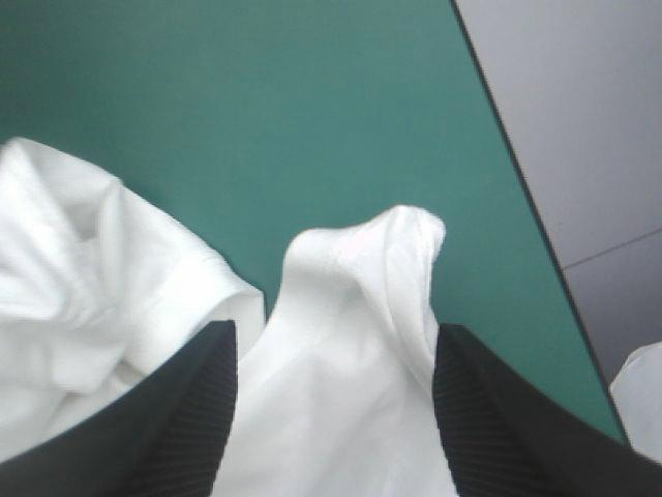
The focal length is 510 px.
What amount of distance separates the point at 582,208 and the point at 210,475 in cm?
19.5

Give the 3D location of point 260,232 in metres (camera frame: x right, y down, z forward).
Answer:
(-0.031, 0.003, 0.226)

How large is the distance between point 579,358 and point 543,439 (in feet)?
0.529

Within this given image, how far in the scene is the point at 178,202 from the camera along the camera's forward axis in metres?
0.228

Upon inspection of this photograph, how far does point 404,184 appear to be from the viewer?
0.225 meters

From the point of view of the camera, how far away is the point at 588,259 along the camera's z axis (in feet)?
0.747

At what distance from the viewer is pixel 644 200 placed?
228mm

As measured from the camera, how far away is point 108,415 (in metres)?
0.079

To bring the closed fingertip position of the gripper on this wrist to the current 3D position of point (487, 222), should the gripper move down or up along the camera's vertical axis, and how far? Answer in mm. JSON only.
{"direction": "up", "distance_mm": 33}

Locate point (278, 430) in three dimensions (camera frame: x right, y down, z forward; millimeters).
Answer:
(-22, 88, 221)

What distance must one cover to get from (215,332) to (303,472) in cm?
13.6

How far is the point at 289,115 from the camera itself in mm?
228

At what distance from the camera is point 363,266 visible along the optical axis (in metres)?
0.220

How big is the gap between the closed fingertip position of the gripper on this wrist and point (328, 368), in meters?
0.103

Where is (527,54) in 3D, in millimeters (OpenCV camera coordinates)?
(90, -78, 236)

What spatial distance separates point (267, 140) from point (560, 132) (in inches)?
5.20

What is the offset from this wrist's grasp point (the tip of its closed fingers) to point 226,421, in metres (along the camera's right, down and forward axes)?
(-0.024, 0.011, -0.010)

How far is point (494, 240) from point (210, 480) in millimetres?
157

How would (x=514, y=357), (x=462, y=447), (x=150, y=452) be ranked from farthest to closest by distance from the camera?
(x=514, y=357)
(x=462, y=447)
(x=150, y=452)

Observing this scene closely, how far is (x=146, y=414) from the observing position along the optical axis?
0.259 feet

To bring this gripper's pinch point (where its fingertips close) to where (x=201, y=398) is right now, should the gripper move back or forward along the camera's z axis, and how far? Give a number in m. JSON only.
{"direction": "back", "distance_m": 0.029}

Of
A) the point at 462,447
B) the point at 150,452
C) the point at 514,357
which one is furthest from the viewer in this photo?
the point at 514,357

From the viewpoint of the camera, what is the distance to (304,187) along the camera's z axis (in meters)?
0.226

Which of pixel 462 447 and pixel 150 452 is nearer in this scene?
pixel 150 452

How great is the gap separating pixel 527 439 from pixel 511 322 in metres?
0.152

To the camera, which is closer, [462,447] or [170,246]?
[462,447]
